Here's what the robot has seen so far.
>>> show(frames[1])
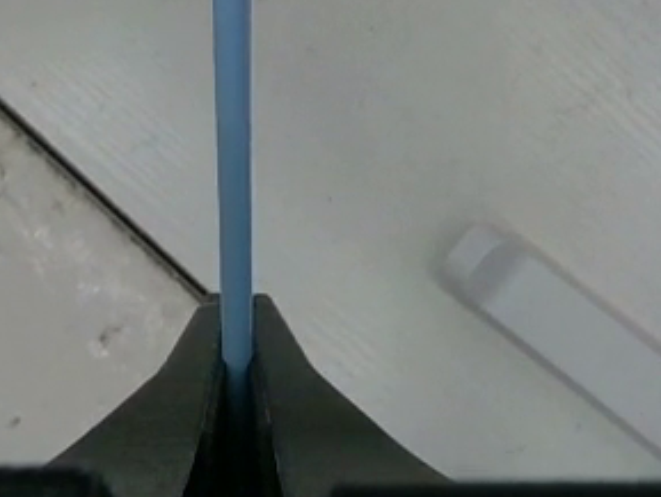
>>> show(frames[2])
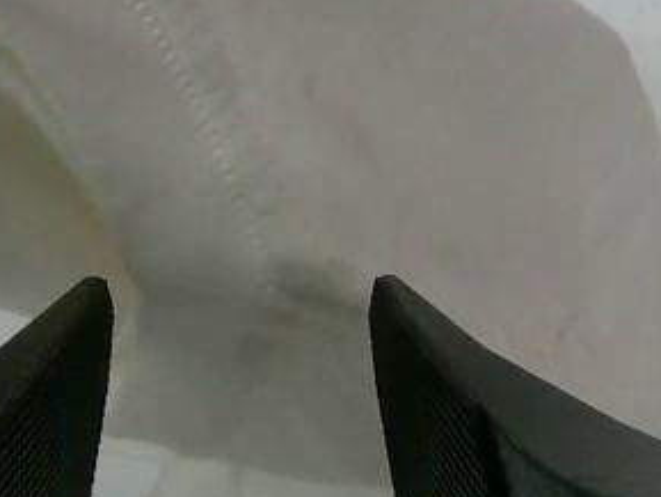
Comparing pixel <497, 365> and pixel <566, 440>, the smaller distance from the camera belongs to pixel <566, 440>.
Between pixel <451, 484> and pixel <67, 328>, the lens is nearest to pixel <451, 484>.
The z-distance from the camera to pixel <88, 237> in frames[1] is 40 cm.
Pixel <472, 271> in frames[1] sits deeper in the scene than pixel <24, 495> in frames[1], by 33 cm.
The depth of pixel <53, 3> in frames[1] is 40 cm.
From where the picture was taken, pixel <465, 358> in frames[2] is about 11 cm away.
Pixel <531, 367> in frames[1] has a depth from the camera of 38 cm.
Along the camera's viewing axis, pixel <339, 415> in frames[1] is 9 cm out.
